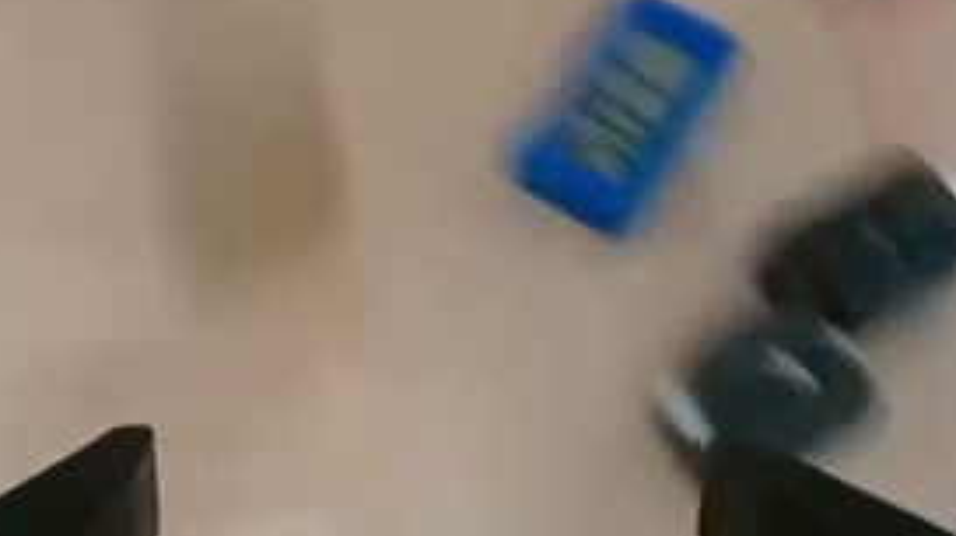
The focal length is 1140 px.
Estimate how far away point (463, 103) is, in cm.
30.7
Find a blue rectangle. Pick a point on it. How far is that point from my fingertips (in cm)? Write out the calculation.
Where the fingertips would meet: pixel (423, 479), depth: about 11.0 cm
Blue rectangle: pixel (614, 127), depth: about 28.6 cm
Forward = object depth - fingertip depth = 28.6 - 11.0 = 17.6 cm
Right of the fingertips: about 6.5 cm
Down from the fingertips: about -5.8 cm
Straight-line distance = sqrt(forward^2 + right^2 + down^2) = sqrt(17.6^2 + 6.5^2 + (-5.8)^2) = 19.6 cm
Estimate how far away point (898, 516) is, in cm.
8.6
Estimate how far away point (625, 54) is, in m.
0.29
